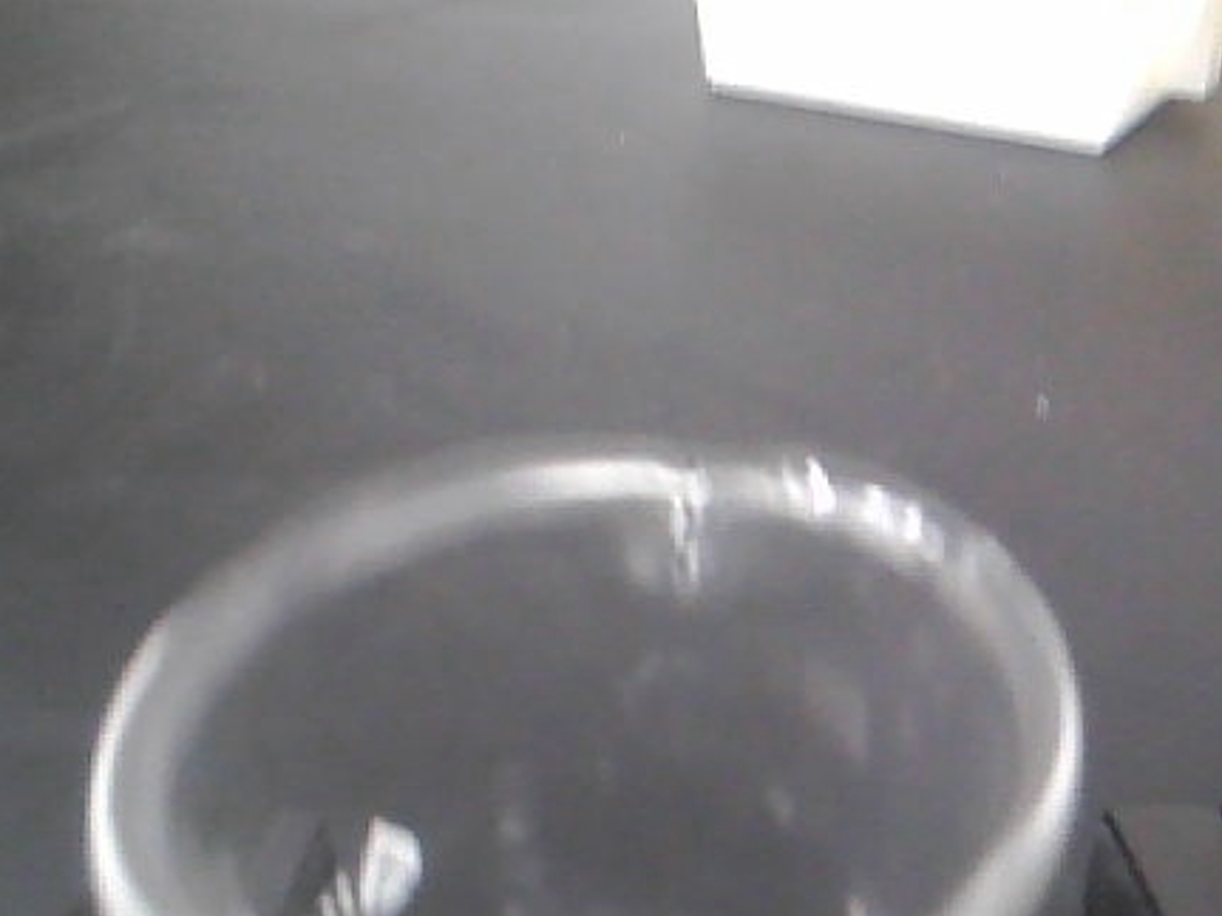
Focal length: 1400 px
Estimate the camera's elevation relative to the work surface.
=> 12.8 cm
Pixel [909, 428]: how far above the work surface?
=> 0.0 cm
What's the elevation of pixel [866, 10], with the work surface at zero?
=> 4.2 cm
